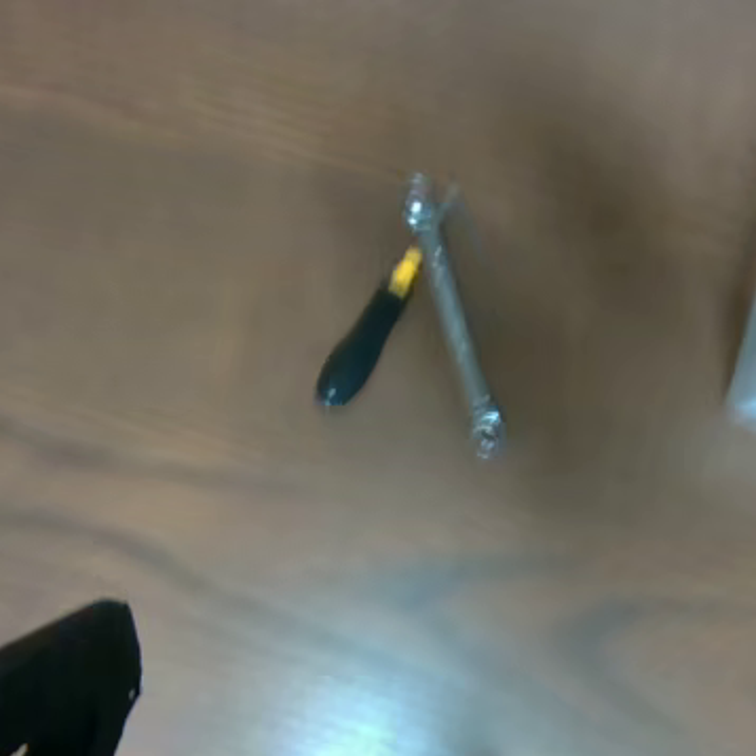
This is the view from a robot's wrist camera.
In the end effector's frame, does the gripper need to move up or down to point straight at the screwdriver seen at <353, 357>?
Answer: down
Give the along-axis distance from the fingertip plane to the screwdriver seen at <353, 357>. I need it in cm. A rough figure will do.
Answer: 27 cm
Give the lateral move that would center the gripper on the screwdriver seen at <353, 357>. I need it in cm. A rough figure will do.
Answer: left: 6 cm
